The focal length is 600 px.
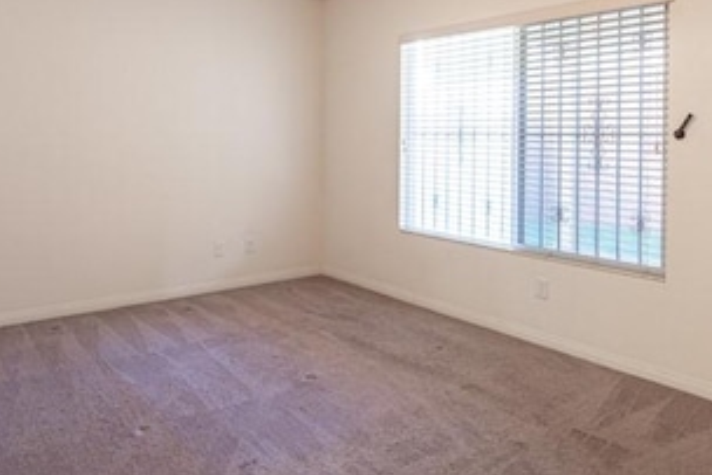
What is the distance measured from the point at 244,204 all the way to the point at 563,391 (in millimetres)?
2758

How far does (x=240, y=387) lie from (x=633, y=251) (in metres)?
2.26

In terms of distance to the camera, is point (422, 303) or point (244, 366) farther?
point (422, 303)

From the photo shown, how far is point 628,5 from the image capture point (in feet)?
11.1

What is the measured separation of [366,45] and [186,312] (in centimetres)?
258

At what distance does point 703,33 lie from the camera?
3178 mm

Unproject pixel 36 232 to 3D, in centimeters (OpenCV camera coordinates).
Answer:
(-221, -3, 392)

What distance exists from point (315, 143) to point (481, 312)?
2.09m

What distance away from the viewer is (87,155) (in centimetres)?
408

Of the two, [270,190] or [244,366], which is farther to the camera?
[270,190]

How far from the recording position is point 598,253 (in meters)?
3.81

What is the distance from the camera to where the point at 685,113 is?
3303 millimetres

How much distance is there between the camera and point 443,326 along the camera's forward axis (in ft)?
14.3

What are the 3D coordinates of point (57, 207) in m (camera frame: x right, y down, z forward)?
(-2.11, -0.21, 3.99)

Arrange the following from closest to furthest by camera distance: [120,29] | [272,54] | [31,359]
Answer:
1. [31,359]
2. [120,29]
3. [272,54]

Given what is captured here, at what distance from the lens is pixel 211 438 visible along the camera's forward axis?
2.70m

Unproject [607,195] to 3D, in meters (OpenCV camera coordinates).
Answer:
(1.39, -0.28, 3.71)

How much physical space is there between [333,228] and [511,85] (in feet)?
6.96

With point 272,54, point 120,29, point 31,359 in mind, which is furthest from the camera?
point 272,54

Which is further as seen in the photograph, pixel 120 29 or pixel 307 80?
pixel 307 80

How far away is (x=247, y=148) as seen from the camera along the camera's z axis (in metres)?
4.98

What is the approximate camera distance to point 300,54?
205 inches

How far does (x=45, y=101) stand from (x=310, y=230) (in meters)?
2.59
